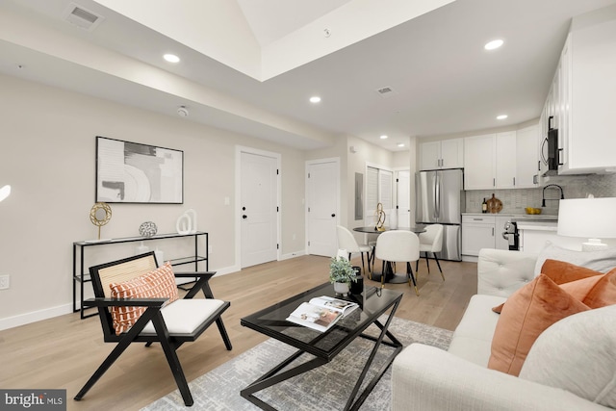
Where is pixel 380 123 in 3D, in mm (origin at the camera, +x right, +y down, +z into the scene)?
(1270, -1430, 4871)

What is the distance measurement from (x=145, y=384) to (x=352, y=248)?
279 centimetres

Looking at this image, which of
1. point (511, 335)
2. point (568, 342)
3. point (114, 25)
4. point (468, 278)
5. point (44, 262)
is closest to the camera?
point (568, 342)

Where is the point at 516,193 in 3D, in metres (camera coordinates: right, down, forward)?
(3.80, -0.21, 5.08)

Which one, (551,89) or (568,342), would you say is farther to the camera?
(551,89)

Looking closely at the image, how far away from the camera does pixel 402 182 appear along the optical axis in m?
7.57

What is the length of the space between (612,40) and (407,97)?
6.18 feet

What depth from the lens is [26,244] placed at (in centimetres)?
265

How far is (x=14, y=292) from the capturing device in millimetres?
2586

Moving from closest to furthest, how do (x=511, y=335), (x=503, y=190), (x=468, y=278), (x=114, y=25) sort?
(x=511, y=335) → (x=114, y=25) → (x=468, y=278) → (x=503, y=190)

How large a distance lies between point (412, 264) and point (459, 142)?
8.38 feet

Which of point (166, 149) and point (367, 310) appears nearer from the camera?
point (367, 310)

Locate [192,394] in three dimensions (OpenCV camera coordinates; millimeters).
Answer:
(-677, 1101, 1627)

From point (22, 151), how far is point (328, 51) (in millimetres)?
3041

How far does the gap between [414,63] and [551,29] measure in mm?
1062

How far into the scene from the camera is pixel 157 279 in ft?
6.23

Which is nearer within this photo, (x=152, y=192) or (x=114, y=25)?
(x=114, y=25)

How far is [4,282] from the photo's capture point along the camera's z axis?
254 centimetres

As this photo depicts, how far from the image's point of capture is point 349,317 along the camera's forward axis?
1.63m

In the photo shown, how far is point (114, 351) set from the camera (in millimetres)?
1584

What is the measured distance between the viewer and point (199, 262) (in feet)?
13.4

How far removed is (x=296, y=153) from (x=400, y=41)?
360 centimetres

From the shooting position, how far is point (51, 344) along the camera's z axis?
2.24m
